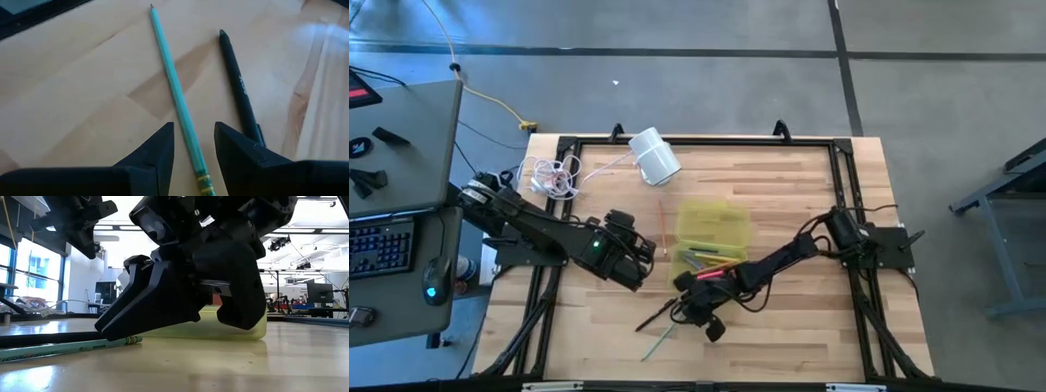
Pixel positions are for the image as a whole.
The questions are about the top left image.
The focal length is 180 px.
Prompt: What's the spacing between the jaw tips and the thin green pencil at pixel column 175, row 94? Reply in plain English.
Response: The thin green pencil at pixel column 175, row 94 is 2.9cm away.

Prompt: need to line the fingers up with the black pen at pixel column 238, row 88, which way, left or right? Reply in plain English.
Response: From what I can see, right.

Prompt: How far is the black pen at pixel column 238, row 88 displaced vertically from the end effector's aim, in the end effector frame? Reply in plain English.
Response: 1.5cm up.

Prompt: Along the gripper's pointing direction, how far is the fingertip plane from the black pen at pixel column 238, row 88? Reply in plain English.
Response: About 3.5cm, forward only.

